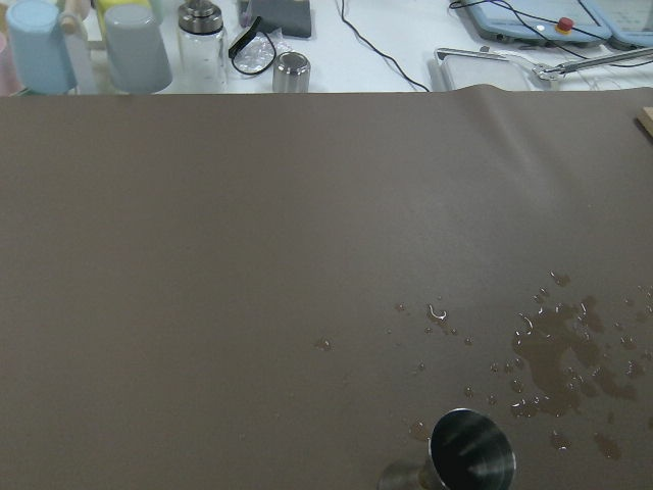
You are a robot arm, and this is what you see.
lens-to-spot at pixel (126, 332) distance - 37.4 cm
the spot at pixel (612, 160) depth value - 59.6 cm
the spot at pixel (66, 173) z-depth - 45.8 cm
